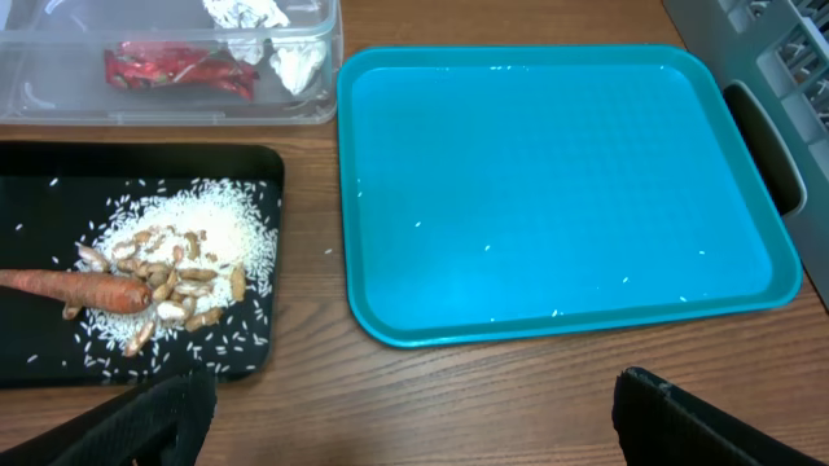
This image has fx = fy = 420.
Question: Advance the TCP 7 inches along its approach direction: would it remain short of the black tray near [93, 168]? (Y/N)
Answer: Y

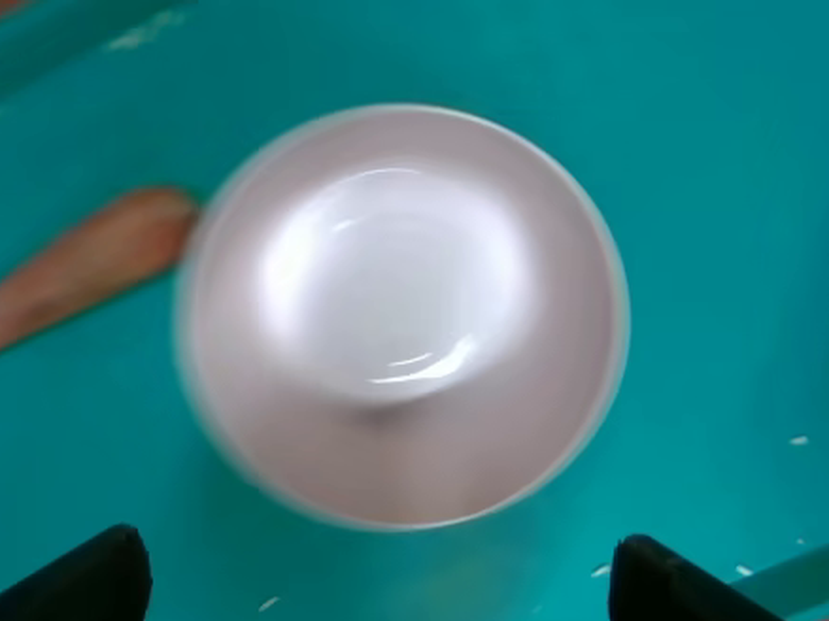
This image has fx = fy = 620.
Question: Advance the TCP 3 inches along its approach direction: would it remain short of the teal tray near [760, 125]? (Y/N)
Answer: Y

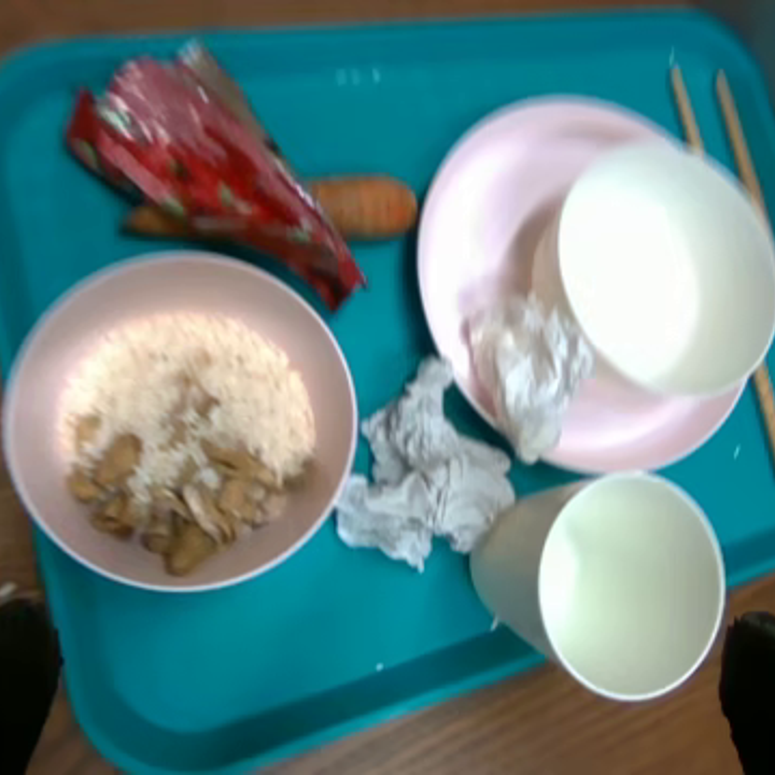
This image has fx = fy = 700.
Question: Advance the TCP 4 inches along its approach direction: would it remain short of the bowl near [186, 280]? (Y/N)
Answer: Y

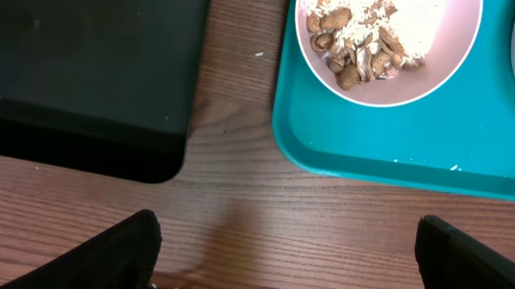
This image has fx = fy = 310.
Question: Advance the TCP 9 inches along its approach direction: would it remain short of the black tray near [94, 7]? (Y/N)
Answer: N

